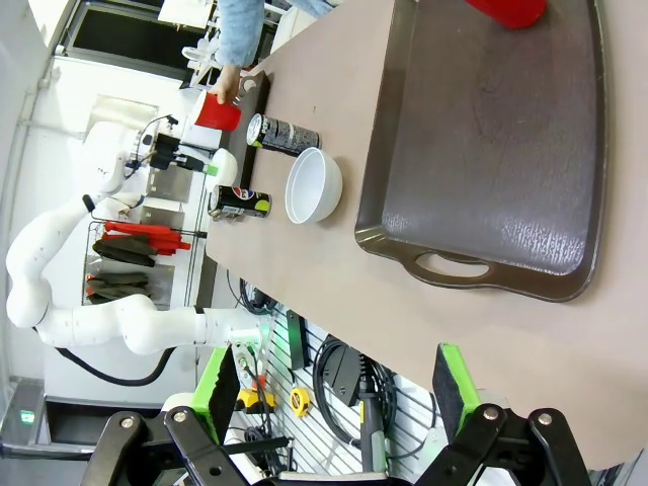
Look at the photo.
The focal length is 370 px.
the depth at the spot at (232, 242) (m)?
Approx. 0.924 m

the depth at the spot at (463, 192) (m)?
Approx. 0.343 m

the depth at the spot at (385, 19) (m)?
Approx. 0.484 m

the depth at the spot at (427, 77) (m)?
Approx. 0.396 m

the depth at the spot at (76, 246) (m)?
Approx. 3.347 m

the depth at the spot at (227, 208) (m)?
Approx. 0.692 m

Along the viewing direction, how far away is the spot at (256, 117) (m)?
Approx. 0.550 m

